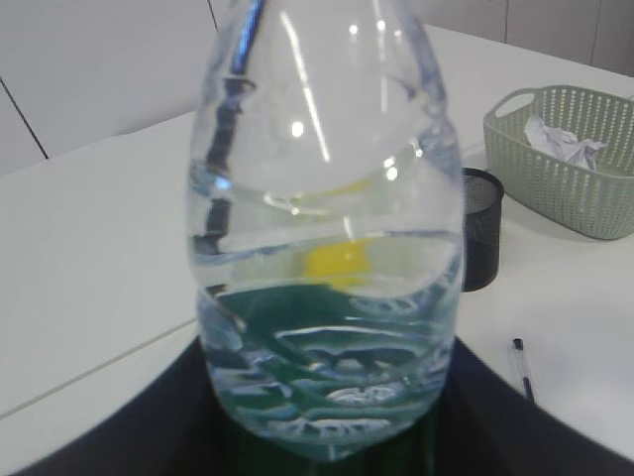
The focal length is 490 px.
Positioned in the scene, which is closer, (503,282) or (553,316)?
(553,316)

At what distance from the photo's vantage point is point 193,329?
1.758 ft

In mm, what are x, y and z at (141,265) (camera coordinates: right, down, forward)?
(-233, 57, 644)

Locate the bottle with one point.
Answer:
(328, 249)

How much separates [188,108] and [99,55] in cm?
19.3

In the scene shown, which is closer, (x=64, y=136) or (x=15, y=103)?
(x=15, y=103)

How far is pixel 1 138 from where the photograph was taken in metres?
0.877

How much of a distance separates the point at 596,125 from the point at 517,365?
342mm

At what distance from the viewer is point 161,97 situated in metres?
0.976

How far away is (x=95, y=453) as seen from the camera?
6.6cm

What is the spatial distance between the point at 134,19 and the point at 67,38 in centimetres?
11.6

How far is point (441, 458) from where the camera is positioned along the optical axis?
0.098 metres

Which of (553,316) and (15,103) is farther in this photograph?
(15,103)

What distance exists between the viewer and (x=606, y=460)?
0.207 ft

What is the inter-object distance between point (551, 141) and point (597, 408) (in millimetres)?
297

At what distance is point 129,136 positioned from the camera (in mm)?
979

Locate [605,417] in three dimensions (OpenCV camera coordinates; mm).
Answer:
(223, 152, 381)

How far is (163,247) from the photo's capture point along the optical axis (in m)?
0.667
